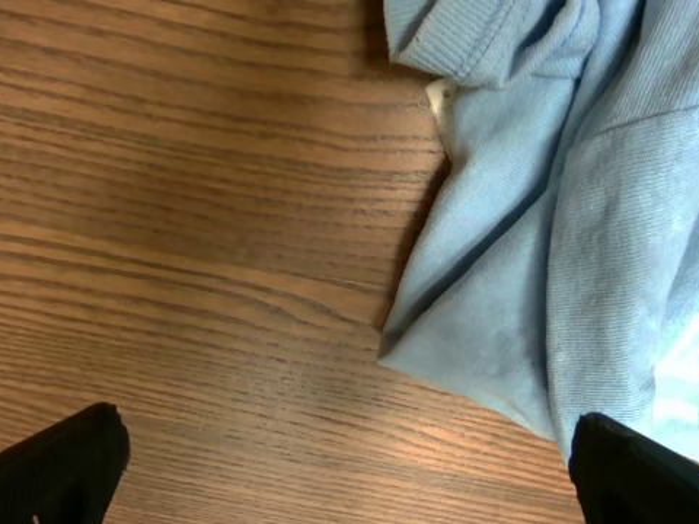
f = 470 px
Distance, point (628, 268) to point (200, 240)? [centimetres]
13.3
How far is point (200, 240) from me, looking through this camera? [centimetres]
16.8
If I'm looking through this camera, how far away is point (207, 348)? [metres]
0.180
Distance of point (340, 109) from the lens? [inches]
6.0
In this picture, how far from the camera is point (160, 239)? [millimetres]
168
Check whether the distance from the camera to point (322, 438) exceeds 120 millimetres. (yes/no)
Yes
